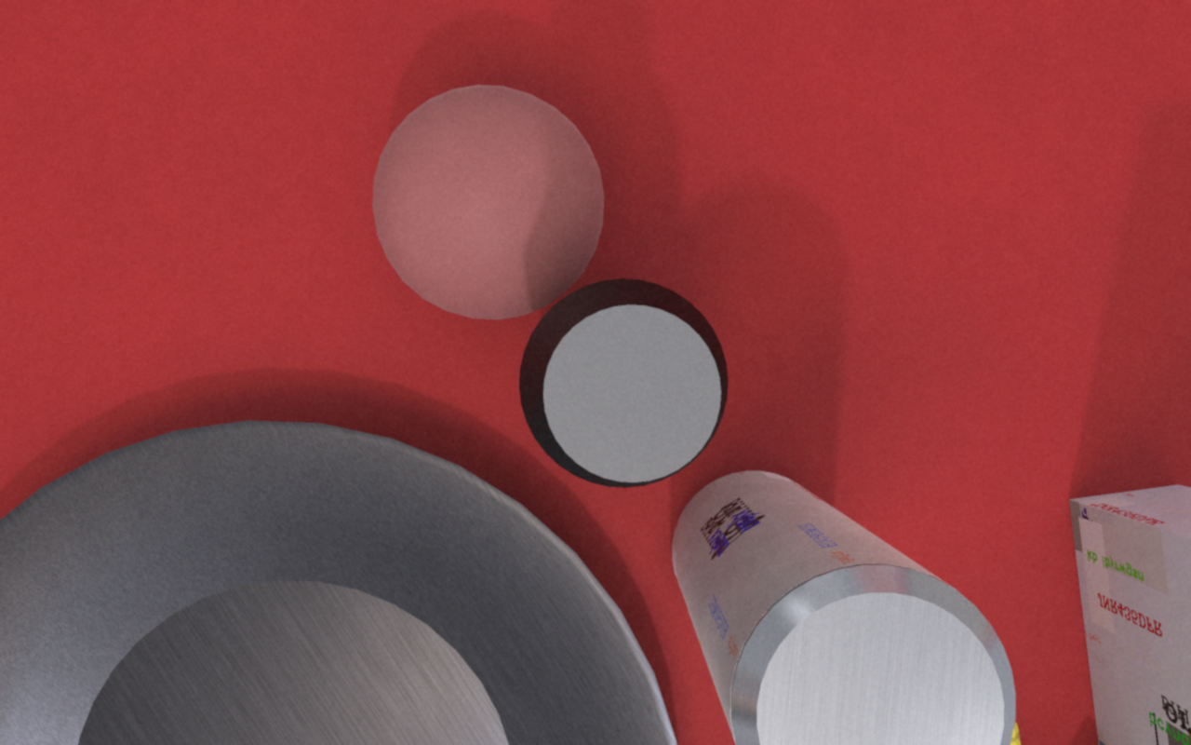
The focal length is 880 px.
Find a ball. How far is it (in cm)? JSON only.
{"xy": [488, 202], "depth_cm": 22.5}
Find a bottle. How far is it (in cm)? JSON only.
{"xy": [623, 383], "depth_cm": 14.9}
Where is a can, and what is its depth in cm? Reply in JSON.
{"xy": [831, 627], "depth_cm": 16.0}
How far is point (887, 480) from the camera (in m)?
0.294
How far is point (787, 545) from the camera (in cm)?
18.9
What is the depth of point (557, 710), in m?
0.285
